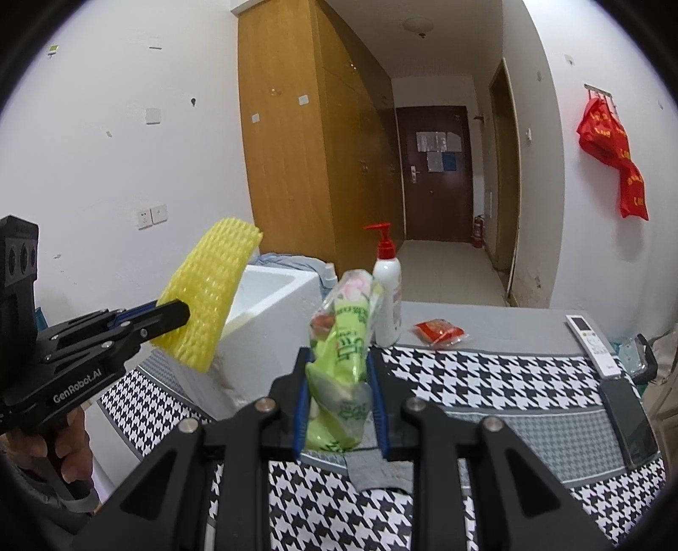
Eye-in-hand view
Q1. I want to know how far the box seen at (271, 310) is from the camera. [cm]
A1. It's about 25.2 cm away.

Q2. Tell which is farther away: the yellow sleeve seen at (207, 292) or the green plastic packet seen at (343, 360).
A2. That's the yellow sleeve.

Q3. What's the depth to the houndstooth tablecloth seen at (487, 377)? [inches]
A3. 12.4 in or so.

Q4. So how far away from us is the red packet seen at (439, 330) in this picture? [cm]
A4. About 40.5 cm from the camera.

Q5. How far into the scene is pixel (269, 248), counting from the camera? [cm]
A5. Maybe 172.5 cm.

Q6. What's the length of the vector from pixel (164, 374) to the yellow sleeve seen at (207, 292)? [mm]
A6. I get 365 mm.

